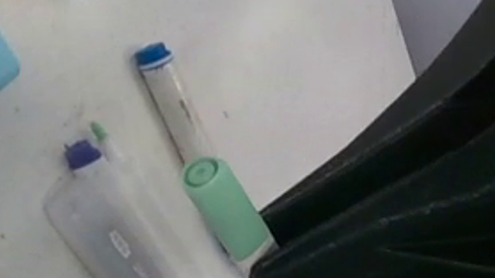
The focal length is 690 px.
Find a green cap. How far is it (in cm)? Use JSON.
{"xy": [213, 186], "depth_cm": 16.6}
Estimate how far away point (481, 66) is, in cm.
17.4
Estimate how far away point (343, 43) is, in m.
0.515
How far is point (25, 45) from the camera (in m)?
0.252
